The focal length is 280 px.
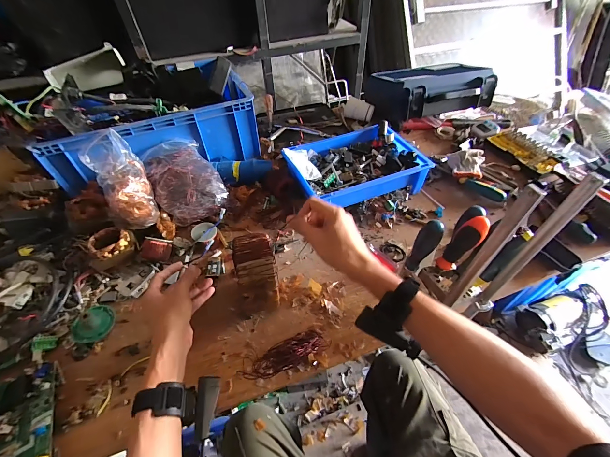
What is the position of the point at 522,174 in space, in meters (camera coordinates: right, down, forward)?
(0.580, -0.144, 0.753)

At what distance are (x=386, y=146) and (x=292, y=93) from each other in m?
0.733

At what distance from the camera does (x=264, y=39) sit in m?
0.911

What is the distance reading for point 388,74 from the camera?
92.2 cm

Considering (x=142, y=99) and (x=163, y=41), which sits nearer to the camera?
(x=142, y=99)

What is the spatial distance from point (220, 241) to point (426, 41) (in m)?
1.754

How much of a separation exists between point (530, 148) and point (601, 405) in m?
0.982

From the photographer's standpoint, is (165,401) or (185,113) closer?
(165,401)

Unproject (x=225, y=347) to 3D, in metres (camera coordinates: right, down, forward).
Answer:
(-0.135, 0.203, 0.481)

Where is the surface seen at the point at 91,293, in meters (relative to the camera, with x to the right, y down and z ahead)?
(-0.413, 0.126, 0.545)

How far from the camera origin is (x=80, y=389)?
1.453 feet

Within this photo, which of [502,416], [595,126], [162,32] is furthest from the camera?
[595,126]

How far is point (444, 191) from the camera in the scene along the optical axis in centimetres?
72.0

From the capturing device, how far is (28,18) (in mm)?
743

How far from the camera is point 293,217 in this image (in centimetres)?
42.4

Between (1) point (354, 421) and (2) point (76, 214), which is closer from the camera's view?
(2) point (76, 214)

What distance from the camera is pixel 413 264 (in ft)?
1.553

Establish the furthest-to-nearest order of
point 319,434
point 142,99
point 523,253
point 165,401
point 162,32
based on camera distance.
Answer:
point 319,434 → point 162,32 → point 142,99 → point 523,253 → point 165,401

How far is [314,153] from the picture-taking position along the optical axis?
0.737 m

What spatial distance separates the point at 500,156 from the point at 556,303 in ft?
2.477

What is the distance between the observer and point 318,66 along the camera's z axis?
129.7cm

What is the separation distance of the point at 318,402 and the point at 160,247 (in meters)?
0.845

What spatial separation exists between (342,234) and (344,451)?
0.920 meters
